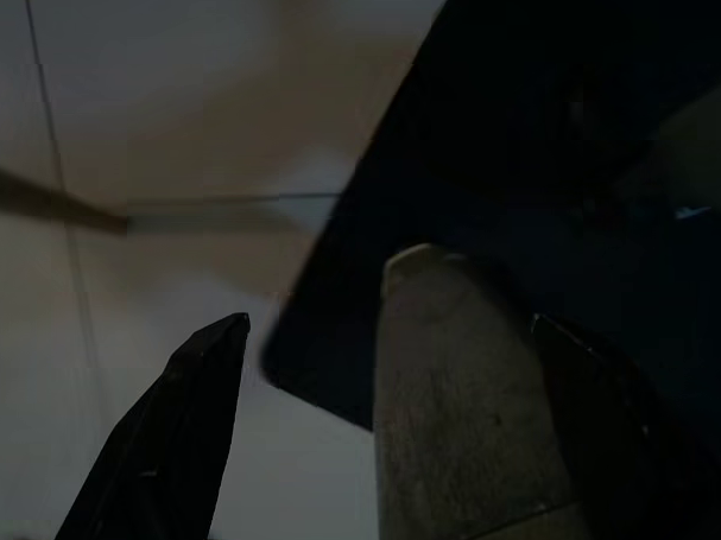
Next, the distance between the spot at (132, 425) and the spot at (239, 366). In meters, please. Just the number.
0.035

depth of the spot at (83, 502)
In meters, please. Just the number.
0.062

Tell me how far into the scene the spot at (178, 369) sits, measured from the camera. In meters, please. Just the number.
0.082

